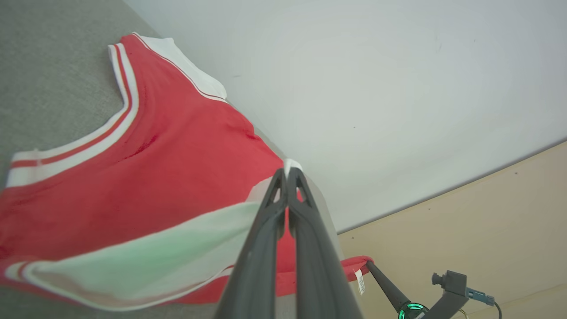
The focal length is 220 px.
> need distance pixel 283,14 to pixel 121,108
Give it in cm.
~41.0 centimetres
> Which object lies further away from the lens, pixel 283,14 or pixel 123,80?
pixel 283,14
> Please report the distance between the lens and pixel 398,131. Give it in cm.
~78.5 centimetres
